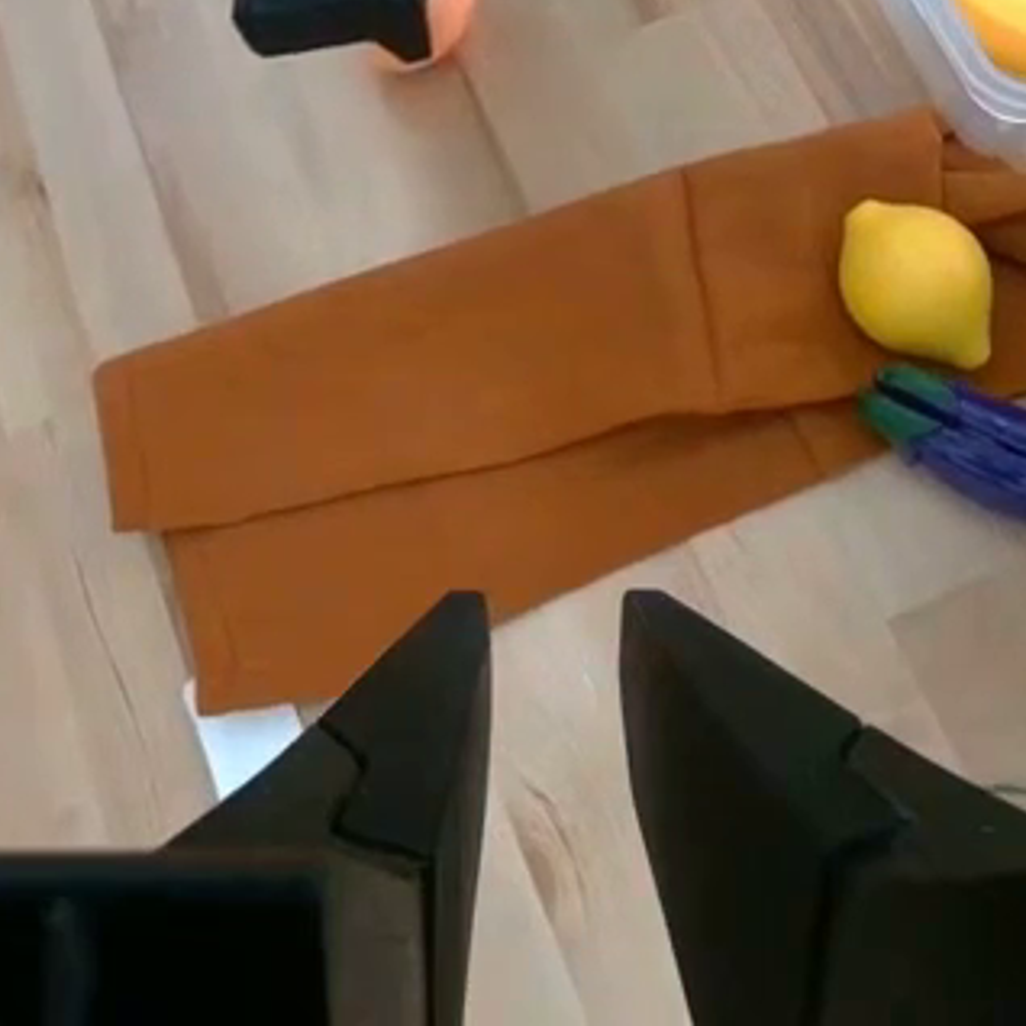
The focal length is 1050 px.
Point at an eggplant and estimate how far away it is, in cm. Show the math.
Position in the image: (998, 450)
Endpoints: (957, 488), (1000, 402)
Size in pixels = sqrt((1000 - 957)^2 + (488 - 402)^2) = 96 px
Real size: about 3.0 cm
Depth = focal length * real size / size in pixels = 1050 * 3.0 / 96 = 32.8 cm
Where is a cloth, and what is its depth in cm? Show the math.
Position in the image: (495, 414)
Endpoints: (628, 184), (741, 511)
Size in pixels = sqrt((741 - 628)^2 + (511 - 184)^2) = 346 px
Real size: about 12.6 cm
Depth = focal length * real size / size in pixels = 1050 * 12.6 / 346 = 38.2 cm
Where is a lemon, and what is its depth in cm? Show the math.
Position in the image: (911, 272)
Endpoints: (841, 274), (988, 294)
Size in pixels = sqrt((988 - 841)^2 + (294 - 274)^2) = 148 px
Real size: about 4.6 cm
Depth = focal length * real size / size in pixels = 1050 * 4.6 / 148 = 32.6 cm
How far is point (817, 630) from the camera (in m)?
0.343
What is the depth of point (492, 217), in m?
0.405
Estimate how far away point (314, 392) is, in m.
0.390
